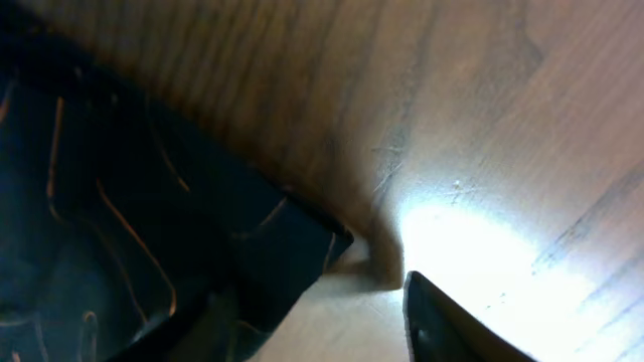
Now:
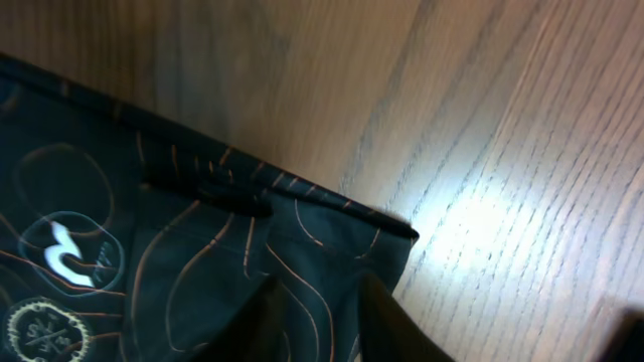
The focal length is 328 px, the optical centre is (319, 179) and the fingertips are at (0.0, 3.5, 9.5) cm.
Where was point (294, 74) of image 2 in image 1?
[531, 104]
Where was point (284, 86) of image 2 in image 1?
[510, 117]
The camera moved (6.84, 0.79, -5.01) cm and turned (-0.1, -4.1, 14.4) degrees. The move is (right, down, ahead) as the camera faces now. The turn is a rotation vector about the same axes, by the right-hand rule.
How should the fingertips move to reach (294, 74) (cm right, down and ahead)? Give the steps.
Match in image 1: (531, 104)
Lens distortion: small
Without the rotation = (531, 104) rotated by (0.1, 4.1, -14.4) degrees = (539, 44)
Disparity in x = 539 - 294 = 245 px
Pixels from centre = 539 - 319 = 220 px
Depth = (focal length * move right - pixels from centre * move ahead) / disparity = (328 * 6.84 - 220 * (-5.01)) / 245 = (2243.52 - (-1102.2)) / 245 = 3345.72 / 245 = 13.7 cm
Right of the camera = (x - centre x) * depth / focal length = (294 - 319) * 13.7 / 328 = -1.0 cm
Down from the camera = (y - centre y) * depth / focal length = (74 - 179) * 13.7 / 328 = -4.4 cm
Offset = (right, down, depth) - fingertips = (-1.0, -4.4, 13.7) - (0.0, 3.5, 9.5) = (-1.0, -7.9, 4.2) cm
Between the fingers? no
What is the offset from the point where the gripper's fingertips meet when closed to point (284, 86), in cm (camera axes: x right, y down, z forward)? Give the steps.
Match in image 1: (510, 117)
Lens distortion: small
Without the rotation = (510, 117) rotated by (0.1, 4.1, -14.4) degrees = (520, 63)
Disparity in x = 520 - 284 = 236 px
Pixels from centre = 520 - 319 = 201 px
Depth = (focal length * move right - pixels from centre * move ahead) / disparity = (328 * 6.84 - 201 * (-5.01)) / 236 = (2243.52 - (-1007.01)) / 236 = 3250.53 / 236 = 13.8 cm
Right of the camera = (x - centre x) * depth / focal length = (284 - 319) * 13.8 / 328 = -1.5 cm
Down from the camera = (y - centre y) * depth / focal length = (86 - 179) * 13.8 / 328 = -3.9 cm
Offset = (right, down, depth) - fingertips = (-1.5, -3.9, 13.8) - (0.0, 3.5, 9.5) = (-1.5, -7.4, 4.3) cm
Between the fingers? no
